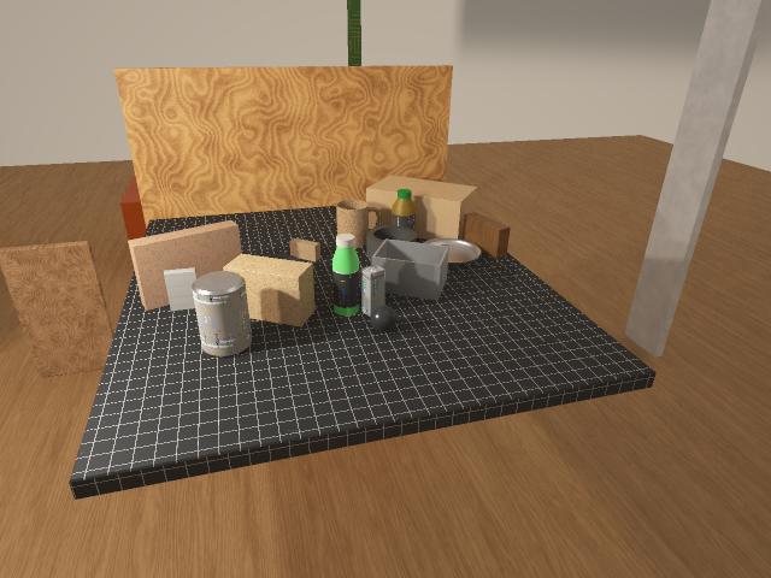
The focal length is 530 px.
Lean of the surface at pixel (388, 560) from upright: 90 degrees
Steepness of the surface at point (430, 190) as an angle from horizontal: 0 degrees
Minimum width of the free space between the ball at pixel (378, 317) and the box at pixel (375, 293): 1 inch
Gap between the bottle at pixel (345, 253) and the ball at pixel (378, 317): 2 inches
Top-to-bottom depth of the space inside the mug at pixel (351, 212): 3 inches
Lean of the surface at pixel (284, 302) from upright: 0 degrees
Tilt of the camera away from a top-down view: 63 degrees
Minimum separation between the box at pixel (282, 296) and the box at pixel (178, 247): 2 inches
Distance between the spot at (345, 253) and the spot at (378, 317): 5 inches
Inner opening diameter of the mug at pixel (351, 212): 3 inches
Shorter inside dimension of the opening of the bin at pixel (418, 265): 3 inches
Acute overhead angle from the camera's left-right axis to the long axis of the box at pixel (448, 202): 25 degrees
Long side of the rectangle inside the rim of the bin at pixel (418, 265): 5 inches
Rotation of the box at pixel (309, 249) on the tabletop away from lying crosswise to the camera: 24 degrees
